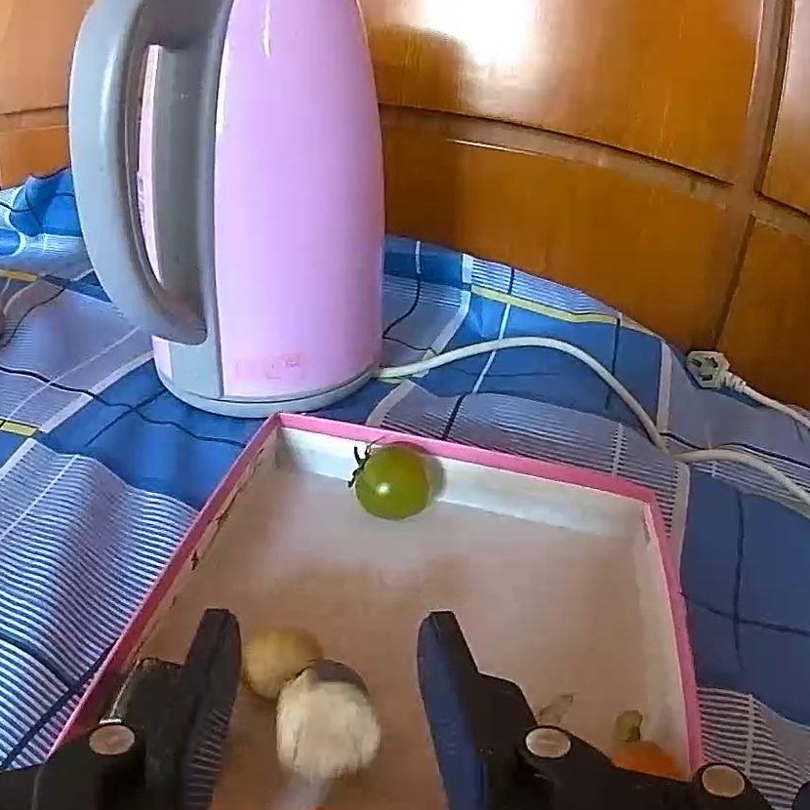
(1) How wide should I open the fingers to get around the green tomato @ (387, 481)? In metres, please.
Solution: About 0.033 m.
